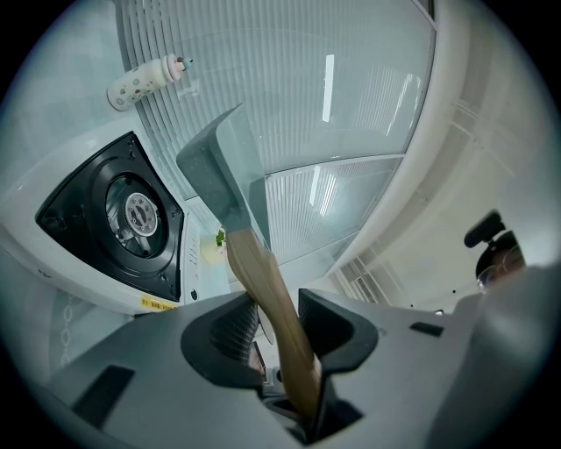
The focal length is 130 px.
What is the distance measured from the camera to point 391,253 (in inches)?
89.82

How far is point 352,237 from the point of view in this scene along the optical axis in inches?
72.04

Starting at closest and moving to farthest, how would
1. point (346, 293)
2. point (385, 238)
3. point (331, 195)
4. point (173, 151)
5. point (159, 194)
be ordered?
point (159, 194) < point (173, 151) < point (331, 195) < point (385, 238) < point (346, 293)

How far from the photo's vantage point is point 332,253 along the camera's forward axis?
2.052 metres

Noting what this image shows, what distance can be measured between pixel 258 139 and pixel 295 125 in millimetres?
162

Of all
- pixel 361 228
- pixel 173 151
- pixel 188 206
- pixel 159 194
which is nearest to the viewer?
pixel 159 194

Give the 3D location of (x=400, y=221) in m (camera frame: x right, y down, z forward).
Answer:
(2.312, -0.036, 2.050)

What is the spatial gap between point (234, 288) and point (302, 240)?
3.448ft

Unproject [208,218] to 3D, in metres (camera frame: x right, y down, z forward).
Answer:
(-0.371, -0.023, 0.621)

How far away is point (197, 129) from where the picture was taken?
1.113ft

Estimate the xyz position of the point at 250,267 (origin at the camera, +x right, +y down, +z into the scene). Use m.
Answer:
(-0.022, 0.032, 0.091)

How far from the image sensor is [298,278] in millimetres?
2400

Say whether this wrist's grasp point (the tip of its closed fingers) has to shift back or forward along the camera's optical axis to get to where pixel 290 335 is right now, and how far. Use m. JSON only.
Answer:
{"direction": "back", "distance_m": 0.031}

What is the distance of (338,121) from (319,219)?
2.395ft

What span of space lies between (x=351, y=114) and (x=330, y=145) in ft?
0.602

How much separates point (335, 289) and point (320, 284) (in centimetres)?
48.0

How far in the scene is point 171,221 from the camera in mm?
229

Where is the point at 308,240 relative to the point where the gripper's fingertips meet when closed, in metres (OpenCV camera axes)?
(0.269, 0.120, 1.174)

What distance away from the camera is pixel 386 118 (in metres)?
0.525

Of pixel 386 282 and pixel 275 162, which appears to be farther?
pixel 386 282

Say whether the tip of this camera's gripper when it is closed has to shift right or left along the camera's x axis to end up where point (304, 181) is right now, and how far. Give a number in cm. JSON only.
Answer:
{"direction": "right", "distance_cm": 12.1}

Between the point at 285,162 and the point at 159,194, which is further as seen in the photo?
the point at 285,162

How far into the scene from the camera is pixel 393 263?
2.290 m

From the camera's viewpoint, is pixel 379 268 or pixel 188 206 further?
pixel 379 268

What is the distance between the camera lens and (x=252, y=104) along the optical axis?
348 millimetres

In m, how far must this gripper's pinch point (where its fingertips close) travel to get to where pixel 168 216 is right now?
0.276

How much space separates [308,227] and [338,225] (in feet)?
1.486
